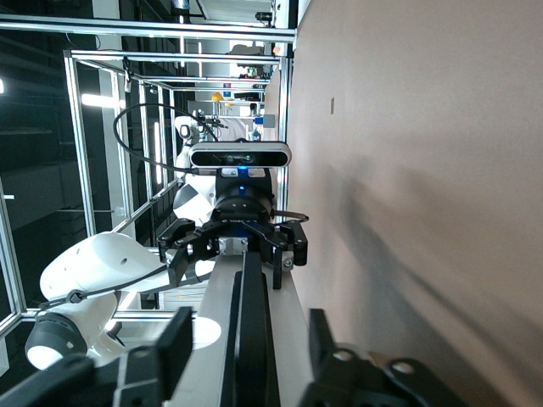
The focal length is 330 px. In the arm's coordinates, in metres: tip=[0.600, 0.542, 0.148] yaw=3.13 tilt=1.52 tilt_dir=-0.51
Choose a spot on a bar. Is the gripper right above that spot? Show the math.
Bar: pixel (254, 340)
Spot straight below the gripper: (531, 319)
Offset right in the picture ≈ -0.004 m
Offset up in the picture ≈ -0.007 m
Picture right, in the arm's axes = (cos(yaw), sin(yaw)) = (cos(3.13), sin(3.13)) = (-1.000, 0.012)
Picture up, in the arm's axes = (-sin(yaw), cos(yaw)) = (-0.012, -1.000)
Move = offset right * picture right + offset up * picture up = -0.004 * (-1.000, 0.012) + (-0.007) * (-0.012, -1.000) = (0.004, 0.007) m
Goal = tip + move = (0.600, 0.542) + (0.004, 0.007) = (0.604, 0.549) m
Distance to move = sqrt(0.004^2 + 0.007^2) = 0.008 m
Lined up (within 0.02 m)? 0.008 < 0.02, so yes
